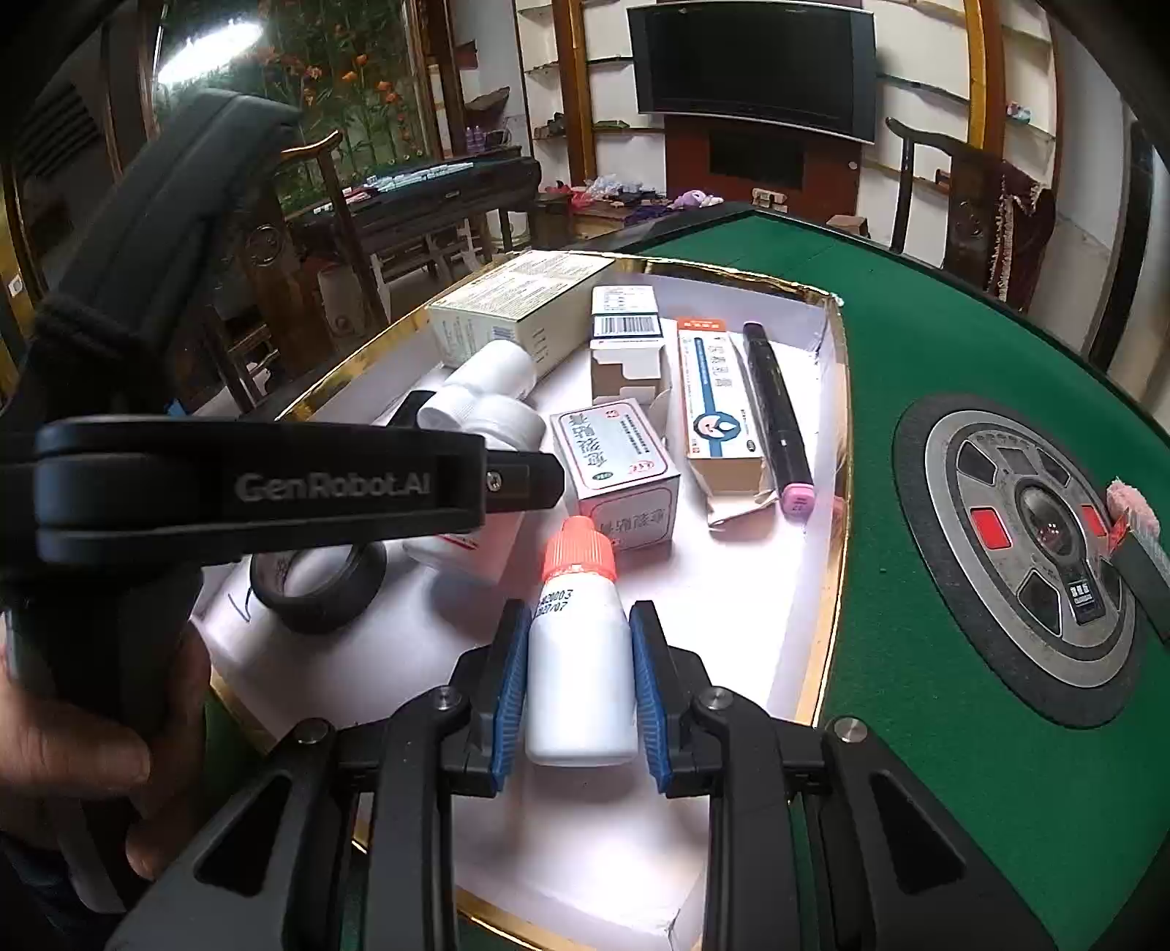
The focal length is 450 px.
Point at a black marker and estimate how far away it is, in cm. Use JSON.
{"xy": [779, 418], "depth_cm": 18.3}
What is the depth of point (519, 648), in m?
0.099
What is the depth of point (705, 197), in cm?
191.3
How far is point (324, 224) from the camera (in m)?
1.194
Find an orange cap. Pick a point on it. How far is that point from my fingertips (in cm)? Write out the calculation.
Where the fingertips would meet: at (582, 621), depth: about 12.9 cm
Orange cap: at (580, 551), depth: about 12.2 cm
Forward = object depth - fingertip depth = 12.2 - 12.9 = -0.7 cm
Right of the fingertips: about -0.1 cm
Down from the fingertips: about -2.2 cm
Distance = sqrt(forward^2 + right^2 + down^2) = sqrt((-0.7)^2 + (-0.1)^2 + (-2.2)^2) = 2.3 cm
